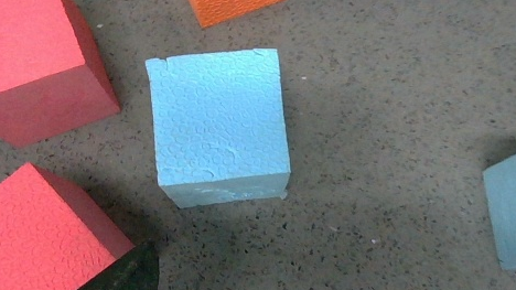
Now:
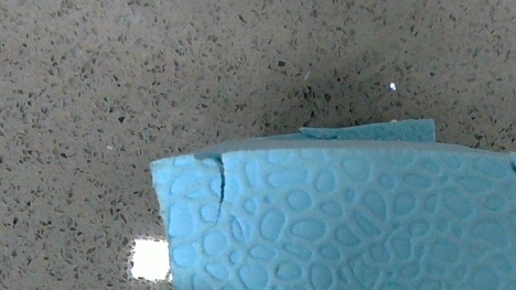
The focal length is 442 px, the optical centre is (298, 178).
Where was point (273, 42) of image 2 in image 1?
[484, 107]
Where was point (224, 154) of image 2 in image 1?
moved
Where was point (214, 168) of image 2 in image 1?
moved
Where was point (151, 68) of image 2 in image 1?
[408, 121]
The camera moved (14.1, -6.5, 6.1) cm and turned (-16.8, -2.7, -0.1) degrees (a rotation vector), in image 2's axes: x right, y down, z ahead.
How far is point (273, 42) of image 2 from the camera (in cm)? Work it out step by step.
In image 1: (484, 107)
Lens distortion: small
Without the rotation = (484, 107) rotated by (16.8, 2.7, 0.1) degrees = (529, -40)
Parallax in x = 529 - 273 = 256 px
Pixels from centre = 529 - 298 = 231 px
Depth = (focal length × move right - pixels from centre × move ahead) / parallax = (442 × 14.1 - 231 × 6.1) / 256 = (6232.2 - 1409.1) / 256 = 4823.1 / 256 = 18.8 cm
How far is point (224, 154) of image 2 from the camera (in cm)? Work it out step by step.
In image 1: it moved, so can't triangulate
Depth by eye ≈ 6.3 cm
